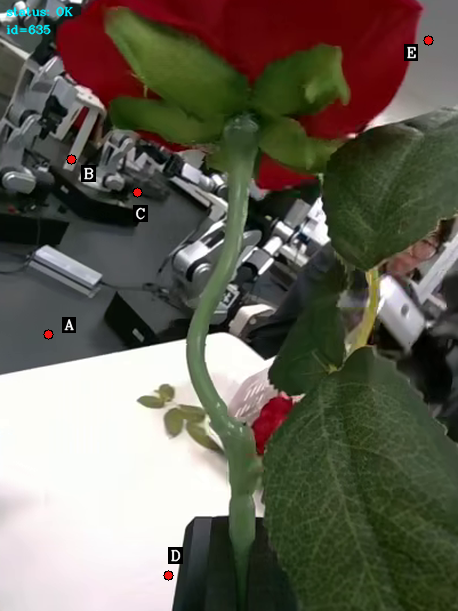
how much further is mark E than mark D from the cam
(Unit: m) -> 3.77 m
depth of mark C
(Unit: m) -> 5.04 m
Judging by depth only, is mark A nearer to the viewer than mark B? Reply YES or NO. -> YES
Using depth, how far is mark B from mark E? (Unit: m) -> 3.68 m
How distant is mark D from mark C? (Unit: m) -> 4.92 m
